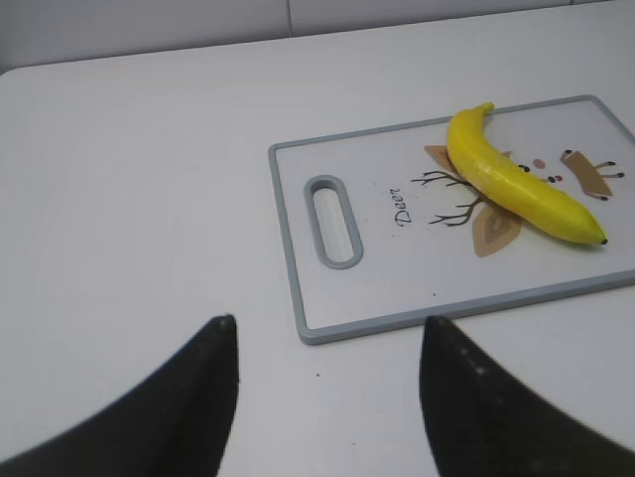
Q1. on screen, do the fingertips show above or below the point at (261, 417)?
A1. above

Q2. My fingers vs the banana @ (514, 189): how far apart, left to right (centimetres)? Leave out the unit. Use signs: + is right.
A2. 16.0

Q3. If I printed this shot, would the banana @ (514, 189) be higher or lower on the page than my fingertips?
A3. higher

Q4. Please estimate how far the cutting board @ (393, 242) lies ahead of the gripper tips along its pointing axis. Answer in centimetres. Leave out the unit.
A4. 29.4

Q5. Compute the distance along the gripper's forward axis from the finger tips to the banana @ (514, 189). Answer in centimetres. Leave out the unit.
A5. 29.7

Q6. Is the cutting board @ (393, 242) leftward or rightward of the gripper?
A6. right

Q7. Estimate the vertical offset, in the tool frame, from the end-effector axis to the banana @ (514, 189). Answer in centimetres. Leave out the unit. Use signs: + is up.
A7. -4.5

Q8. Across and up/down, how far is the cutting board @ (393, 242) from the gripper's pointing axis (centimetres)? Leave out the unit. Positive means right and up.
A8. 6.0, -9.3

